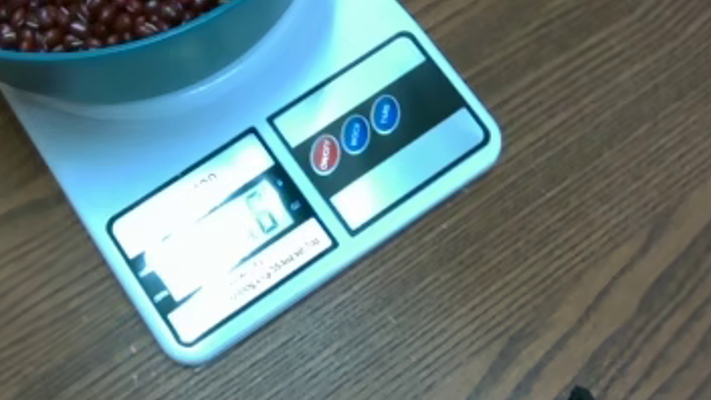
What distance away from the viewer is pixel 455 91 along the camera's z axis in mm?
266

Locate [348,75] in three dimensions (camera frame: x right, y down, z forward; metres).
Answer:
(-0.004, -0.049, 0.262)

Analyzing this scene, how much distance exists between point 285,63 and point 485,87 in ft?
0.284

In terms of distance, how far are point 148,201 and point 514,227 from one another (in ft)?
0.464

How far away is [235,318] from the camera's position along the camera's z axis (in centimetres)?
23.2

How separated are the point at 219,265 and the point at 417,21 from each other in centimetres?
14.1

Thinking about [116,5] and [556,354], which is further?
[556,354]

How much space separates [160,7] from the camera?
0.719ft

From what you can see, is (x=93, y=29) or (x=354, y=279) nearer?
(x=93, y=29)

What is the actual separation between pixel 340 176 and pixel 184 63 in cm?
8.0

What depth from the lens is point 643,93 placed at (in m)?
0.293

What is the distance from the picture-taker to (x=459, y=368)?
0.248 meters

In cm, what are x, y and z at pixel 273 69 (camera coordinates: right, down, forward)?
(-3.3, -5.2, 25.9)

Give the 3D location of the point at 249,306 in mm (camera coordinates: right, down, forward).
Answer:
(-39, 38, 234)

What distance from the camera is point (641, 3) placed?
1.013 feet

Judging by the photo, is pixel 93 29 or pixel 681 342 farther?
pixel 681 342

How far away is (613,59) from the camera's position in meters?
0.298

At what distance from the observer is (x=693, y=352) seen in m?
0.259

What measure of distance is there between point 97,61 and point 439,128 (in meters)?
0.136

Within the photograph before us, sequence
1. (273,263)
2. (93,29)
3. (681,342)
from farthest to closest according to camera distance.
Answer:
(681,342), (273,263), (93,29)

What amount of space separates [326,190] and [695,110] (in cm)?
15.8

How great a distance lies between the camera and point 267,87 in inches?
10.08

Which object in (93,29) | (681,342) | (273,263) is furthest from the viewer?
(681,342)
